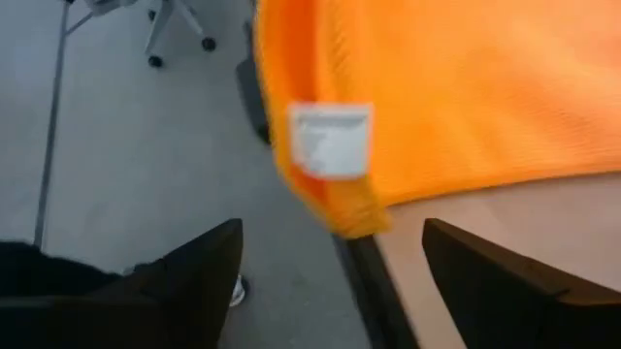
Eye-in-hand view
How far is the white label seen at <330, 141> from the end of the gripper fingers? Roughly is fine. 3 cm
